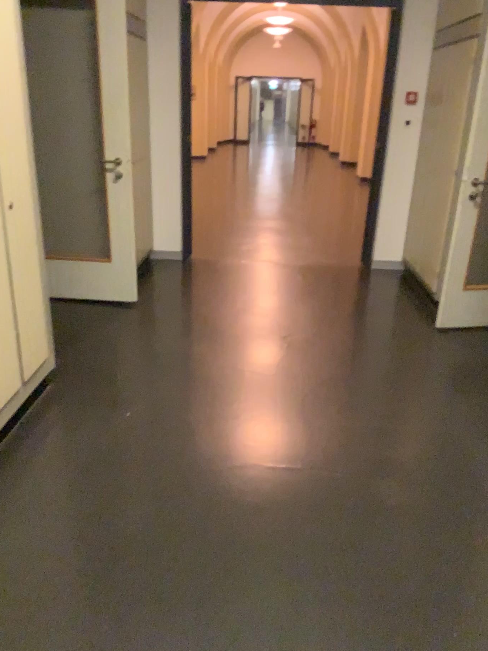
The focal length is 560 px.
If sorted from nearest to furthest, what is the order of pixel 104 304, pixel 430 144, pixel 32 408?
1. pixel 32 408
2. pixel 104 304
3. pixel 430 144

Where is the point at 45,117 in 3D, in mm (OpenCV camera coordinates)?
(-1343, -1411, 3773)

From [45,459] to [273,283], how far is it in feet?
8.81

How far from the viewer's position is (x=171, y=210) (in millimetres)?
4917

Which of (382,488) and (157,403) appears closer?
(382,488)

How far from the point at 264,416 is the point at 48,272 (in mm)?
2172

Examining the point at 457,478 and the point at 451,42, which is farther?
the point at 451,42

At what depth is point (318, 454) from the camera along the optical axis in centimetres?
245

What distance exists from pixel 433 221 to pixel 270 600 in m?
3.27

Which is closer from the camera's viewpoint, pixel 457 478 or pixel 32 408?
pixel 457 478

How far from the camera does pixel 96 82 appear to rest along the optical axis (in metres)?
3.59

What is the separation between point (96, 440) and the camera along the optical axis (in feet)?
8.11

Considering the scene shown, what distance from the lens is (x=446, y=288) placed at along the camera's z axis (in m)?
3.71

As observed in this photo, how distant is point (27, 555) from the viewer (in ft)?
6.08

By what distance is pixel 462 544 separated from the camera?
1.96m

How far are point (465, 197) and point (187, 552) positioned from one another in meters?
2.71

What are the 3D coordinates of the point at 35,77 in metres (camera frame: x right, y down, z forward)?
(-1.38, -1.64, 3.68)

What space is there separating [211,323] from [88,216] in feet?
3.91

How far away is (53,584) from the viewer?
5.71 ft

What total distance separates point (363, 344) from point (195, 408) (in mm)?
1313

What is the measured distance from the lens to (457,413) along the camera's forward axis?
9.19ft

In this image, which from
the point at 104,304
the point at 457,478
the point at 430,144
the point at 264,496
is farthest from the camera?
the point at 430,144

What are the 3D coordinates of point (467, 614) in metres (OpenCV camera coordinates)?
(0.67, 0.87, 1.70)
